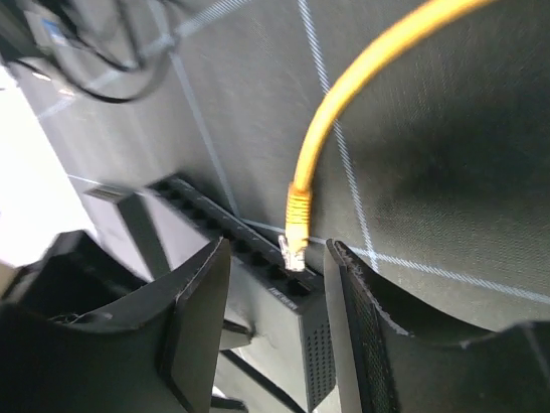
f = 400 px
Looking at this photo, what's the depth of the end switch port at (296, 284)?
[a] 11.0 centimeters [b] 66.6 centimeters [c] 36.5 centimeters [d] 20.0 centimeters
[d]
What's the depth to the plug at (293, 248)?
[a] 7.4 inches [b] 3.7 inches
[a]
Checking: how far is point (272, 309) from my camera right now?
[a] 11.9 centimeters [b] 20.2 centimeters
[b]
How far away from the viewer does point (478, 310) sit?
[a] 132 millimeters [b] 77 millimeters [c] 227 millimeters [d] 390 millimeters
[a]
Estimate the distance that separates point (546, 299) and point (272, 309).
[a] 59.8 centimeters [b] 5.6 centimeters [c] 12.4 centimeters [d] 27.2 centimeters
[c]
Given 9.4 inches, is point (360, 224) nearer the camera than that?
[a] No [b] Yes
[b]
